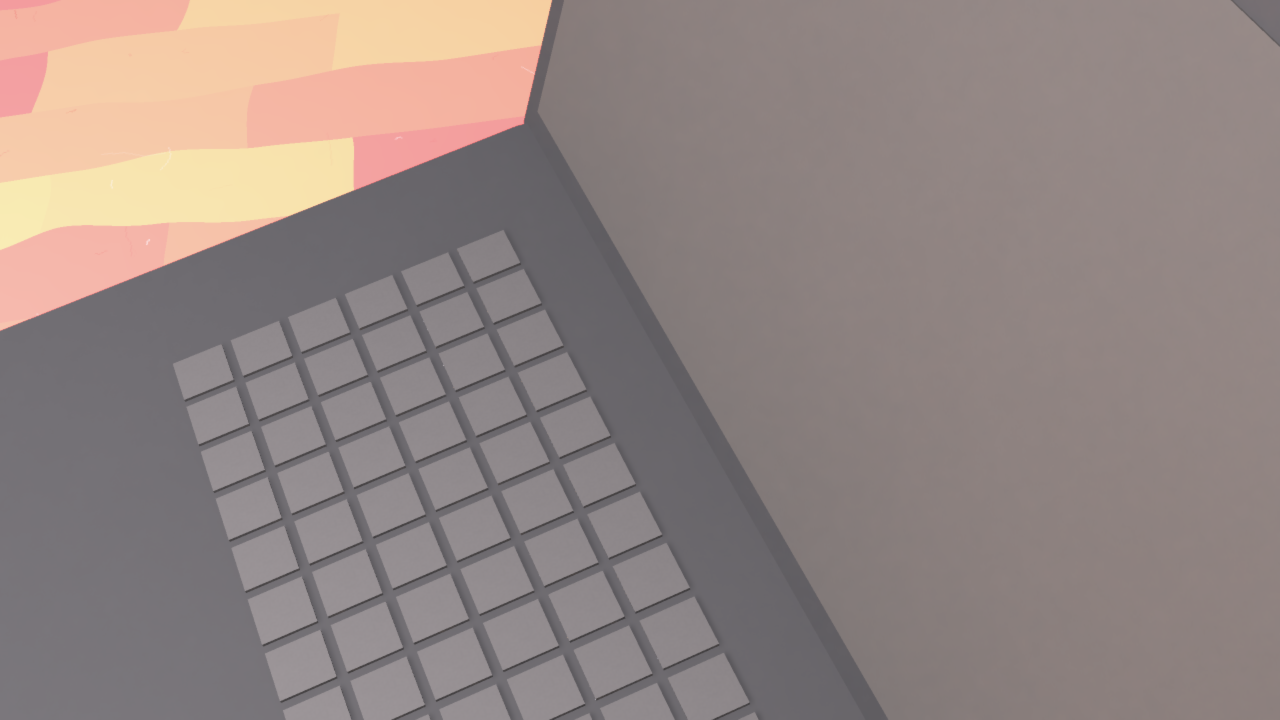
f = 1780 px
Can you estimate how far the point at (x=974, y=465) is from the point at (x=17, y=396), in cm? 31.3 centimetres
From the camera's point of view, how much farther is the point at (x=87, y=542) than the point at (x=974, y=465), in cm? 12.3 centimetres
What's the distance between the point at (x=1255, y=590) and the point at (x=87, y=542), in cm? 33.3 centimetres
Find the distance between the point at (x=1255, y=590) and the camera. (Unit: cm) 31.9 centimetres
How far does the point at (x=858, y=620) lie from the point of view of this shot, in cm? 44.1 centimetres
